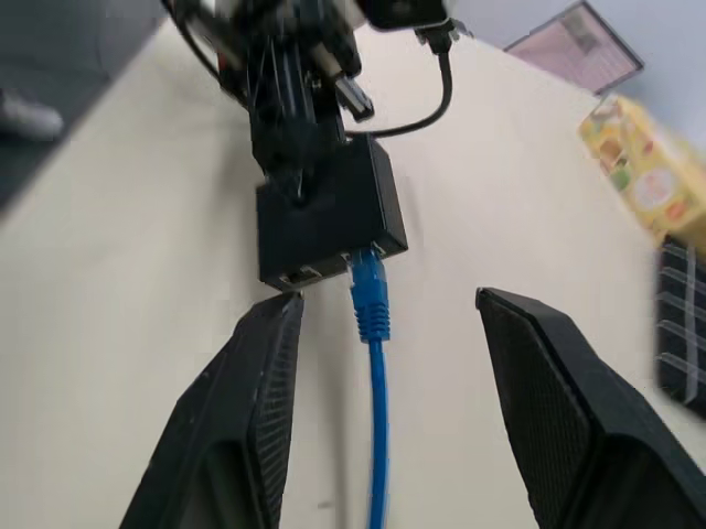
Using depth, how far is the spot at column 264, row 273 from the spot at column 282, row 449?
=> Around 10.5 centimetres.
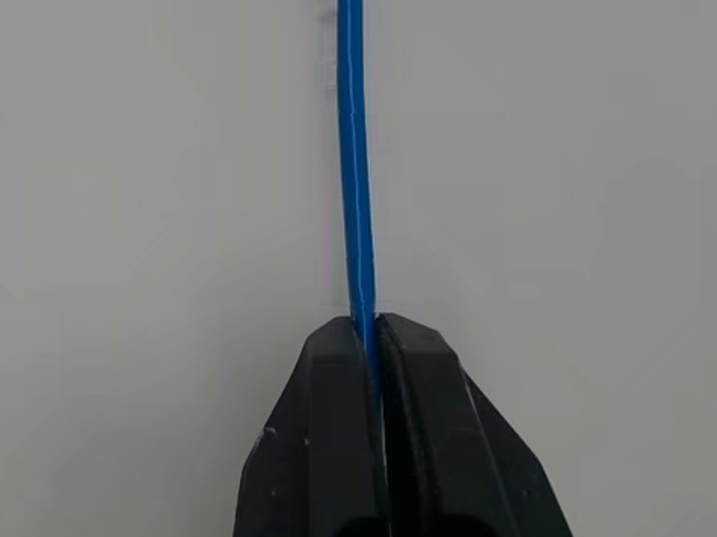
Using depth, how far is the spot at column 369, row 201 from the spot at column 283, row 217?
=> Around 1.6 centimetres.
